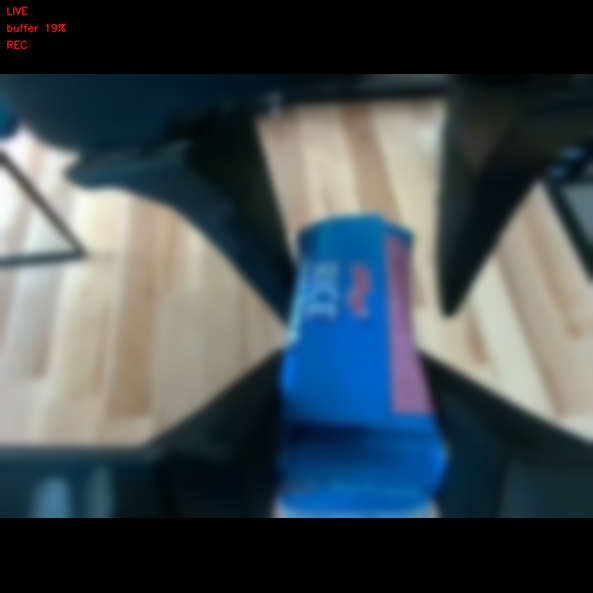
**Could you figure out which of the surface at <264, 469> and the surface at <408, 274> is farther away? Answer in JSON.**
{"estimate": "surface at <408, 274>"}

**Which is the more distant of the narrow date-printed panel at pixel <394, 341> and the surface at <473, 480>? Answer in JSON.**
{"estimate": "narrow date-printed panel at pixel <394, 341>"}

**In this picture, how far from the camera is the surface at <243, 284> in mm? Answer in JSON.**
{"estimate_mm": 406}

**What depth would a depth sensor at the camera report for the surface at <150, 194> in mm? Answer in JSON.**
{"estimate_mm": 90}

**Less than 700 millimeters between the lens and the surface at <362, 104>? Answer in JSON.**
{"estimate": true}

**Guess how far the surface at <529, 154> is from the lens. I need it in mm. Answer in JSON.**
{"estimate_mm": 80}

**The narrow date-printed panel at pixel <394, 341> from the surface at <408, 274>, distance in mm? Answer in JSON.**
{"estimate_mm": 25}

